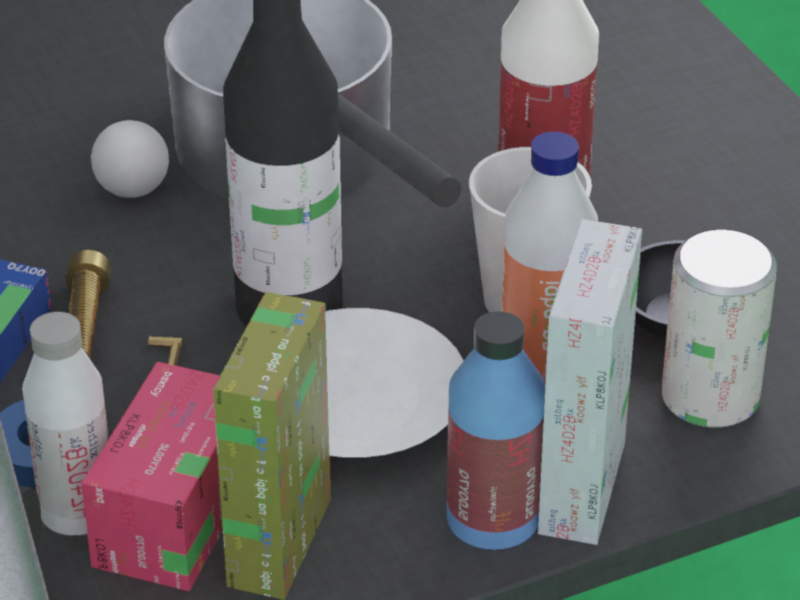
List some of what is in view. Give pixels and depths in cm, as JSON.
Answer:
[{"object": "can", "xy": [718, 328], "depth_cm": 151.4}, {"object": "bottle", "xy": [495, 438], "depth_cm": 142.8}]

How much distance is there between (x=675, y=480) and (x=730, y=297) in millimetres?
129

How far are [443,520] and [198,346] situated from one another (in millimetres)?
239

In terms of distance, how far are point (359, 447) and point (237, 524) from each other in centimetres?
14.3

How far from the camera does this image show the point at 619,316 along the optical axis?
4.592 feet

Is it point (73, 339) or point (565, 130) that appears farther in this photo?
point (565, 130)

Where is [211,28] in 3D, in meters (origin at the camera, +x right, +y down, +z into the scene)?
(-0.146, -0.211, 1.830)

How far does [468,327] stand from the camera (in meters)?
1.66

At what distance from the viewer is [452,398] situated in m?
1.43

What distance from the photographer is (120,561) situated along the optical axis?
1.46 meters

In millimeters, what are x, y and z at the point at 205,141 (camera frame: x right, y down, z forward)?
(-144, -117, 1746)

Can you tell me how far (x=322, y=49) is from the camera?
186.1cm

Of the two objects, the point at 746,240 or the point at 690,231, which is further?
the point at 690,231

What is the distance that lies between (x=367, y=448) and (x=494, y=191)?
0.730 ft

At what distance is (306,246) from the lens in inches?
62.86

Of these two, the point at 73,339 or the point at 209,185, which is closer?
the point at 73,339

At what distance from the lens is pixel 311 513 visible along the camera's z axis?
1480mm

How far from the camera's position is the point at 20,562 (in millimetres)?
876
